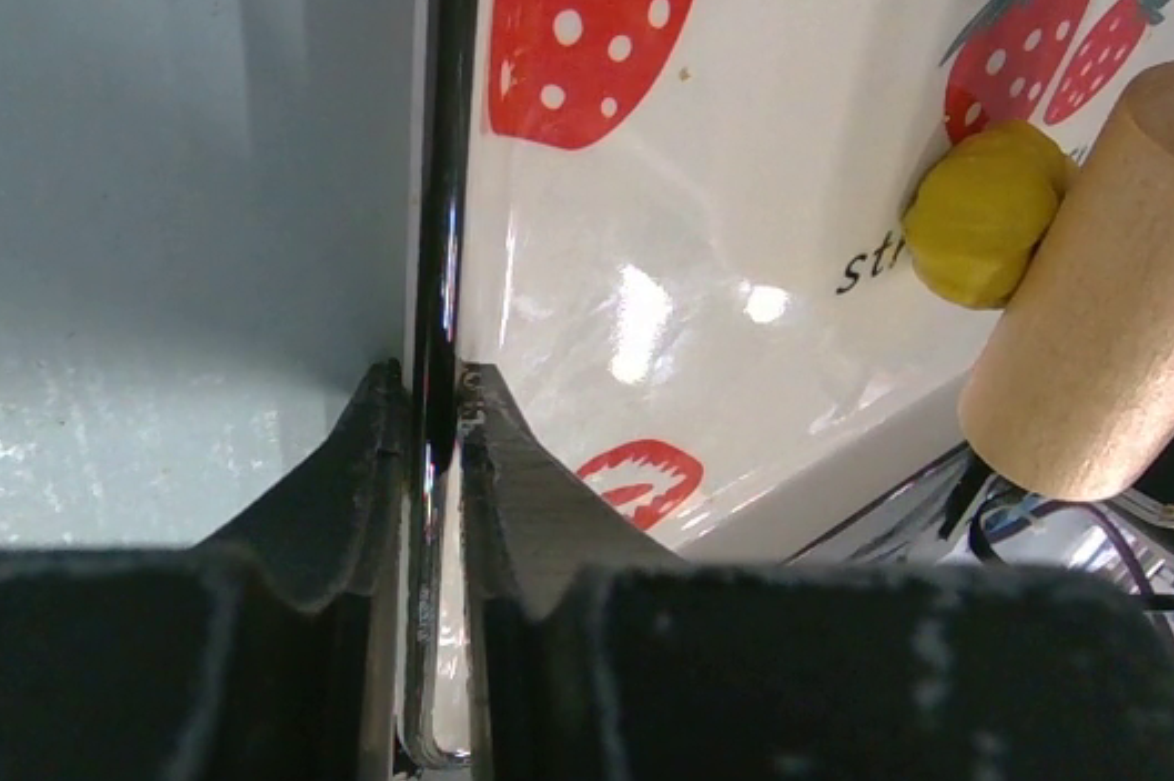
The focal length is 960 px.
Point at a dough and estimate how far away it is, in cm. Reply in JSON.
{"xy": [982, 211], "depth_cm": 19.8}
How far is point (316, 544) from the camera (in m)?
0.078
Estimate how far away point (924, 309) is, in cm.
26.0
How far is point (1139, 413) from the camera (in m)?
0.190
